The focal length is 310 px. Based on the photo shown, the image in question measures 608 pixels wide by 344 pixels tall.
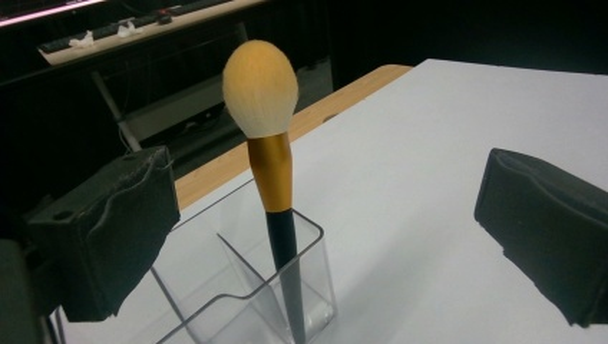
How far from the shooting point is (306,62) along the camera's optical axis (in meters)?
2.544

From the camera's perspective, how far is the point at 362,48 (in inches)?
54.16

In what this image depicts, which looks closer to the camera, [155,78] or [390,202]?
[390,202]

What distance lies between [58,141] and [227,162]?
163.1 centimetres

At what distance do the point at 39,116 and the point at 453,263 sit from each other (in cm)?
194.2

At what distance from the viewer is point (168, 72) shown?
162.9 centimetres

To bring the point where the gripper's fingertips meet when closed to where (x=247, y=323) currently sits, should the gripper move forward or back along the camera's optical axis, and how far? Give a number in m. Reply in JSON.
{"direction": "forward", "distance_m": 0.052}

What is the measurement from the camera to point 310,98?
2.148 m

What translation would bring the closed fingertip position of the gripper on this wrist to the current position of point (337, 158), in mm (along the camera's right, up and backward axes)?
(37, 13, -281)

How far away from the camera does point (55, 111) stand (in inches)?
61.22

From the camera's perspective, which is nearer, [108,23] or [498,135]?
[498,135]

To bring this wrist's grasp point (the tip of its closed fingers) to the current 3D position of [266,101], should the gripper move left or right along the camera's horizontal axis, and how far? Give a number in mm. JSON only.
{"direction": "left", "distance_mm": 24}

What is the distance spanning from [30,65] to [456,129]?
1.900 m

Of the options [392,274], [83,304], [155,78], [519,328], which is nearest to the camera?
[83,304]

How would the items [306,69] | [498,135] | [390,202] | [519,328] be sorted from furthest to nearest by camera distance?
[306,69], [498,135], [390,202], [519,328]

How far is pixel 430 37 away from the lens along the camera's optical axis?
3.760ft

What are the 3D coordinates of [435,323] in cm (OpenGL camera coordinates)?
(8.9, -10.2, -20.9)

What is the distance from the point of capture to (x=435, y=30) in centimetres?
111.9

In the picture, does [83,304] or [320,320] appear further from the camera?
[320,320]

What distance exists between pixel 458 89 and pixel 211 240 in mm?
448

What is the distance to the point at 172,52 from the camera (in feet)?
5.219

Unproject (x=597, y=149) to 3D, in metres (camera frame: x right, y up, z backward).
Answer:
(0.302, 0.023, -0.319)

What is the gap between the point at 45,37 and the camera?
130.1 centimetres

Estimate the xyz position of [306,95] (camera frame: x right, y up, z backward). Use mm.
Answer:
(13, 545, -2205)

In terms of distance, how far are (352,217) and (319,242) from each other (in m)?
0.134

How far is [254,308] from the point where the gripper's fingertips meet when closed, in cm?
9.5

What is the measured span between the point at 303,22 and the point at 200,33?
156.0 cm
